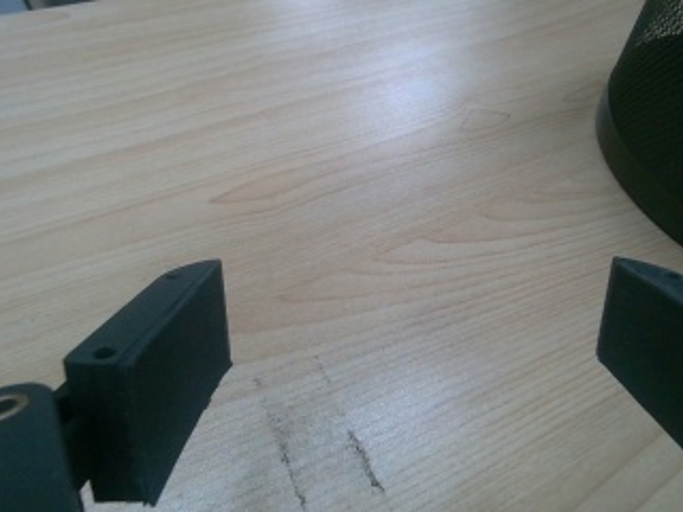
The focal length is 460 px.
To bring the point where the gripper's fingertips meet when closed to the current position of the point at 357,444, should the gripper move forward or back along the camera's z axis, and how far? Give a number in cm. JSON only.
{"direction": "forward", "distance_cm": 2.9}

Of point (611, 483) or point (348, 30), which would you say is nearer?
point (611, 483)

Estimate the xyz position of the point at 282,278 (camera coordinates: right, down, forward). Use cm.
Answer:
(-2.2, 0.8, 17.6)

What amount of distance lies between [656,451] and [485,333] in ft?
0.210

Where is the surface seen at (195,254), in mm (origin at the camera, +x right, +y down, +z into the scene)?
(-56, 0, 181)

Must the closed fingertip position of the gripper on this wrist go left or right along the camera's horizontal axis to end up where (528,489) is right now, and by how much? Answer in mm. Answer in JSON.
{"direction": "right", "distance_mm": 40}

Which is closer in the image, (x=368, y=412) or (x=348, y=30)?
(x=368, y=412)

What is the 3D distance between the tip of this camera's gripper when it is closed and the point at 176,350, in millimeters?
56

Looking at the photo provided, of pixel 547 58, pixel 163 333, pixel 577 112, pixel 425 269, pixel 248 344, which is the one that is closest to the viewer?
pixel 163 333

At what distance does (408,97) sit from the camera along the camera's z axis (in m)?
0.245

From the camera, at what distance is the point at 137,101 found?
23.3 centimetres

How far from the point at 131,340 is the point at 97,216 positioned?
0.138 m

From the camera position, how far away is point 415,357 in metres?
0.159

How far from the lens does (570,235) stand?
0.193m

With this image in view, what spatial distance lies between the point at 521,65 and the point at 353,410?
228 millimetres

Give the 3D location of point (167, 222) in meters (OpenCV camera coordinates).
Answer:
(-0.069, -0.013, 0.189)

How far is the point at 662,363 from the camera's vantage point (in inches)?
3.09

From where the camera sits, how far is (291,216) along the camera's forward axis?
0.635ft

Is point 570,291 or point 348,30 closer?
point 570,291

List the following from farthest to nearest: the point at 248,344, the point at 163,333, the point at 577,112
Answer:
the point at 577,112 → the point at 248,344 → the point at 163,333

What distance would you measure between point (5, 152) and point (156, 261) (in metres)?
0.095

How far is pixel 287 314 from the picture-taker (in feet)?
0.549

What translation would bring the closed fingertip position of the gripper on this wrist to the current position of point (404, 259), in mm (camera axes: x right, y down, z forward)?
(9, -6, 70)

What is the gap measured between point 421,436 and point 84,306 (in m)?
0.123

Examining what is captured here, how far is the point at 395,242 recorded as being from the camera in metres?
0.188

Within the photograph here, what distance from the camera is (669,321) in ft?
0.253

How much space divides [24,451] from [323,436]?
0.099 m
